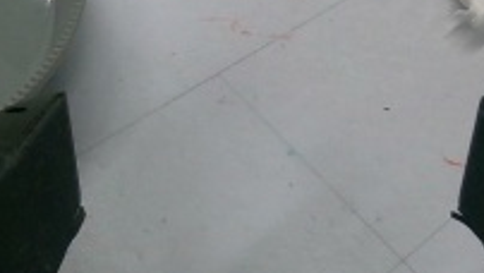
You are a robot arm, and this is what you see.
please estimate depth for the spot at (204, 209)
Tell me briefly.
Approximately 16.4 cm.
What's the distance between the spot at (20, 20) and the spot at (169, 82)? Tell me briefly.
roughly 6.8 cm
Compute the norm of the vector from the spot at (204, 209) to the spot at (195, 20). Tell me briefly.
Looks like 8.5 cm.
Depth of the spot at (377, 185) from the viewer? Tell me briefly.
I'd say 17.0 cm.
